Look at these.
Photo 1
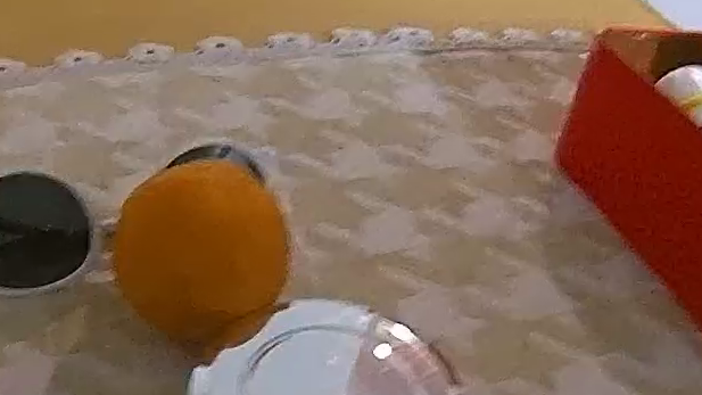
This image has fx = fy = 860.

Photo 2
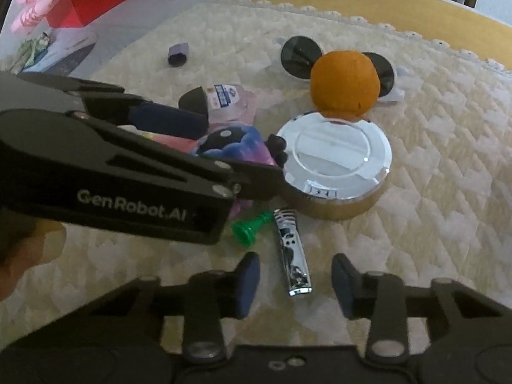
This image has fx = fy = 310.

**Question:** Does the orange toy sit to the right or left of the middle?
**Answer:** Right.

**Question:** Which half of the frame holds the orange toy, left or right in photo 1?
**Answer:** Left.

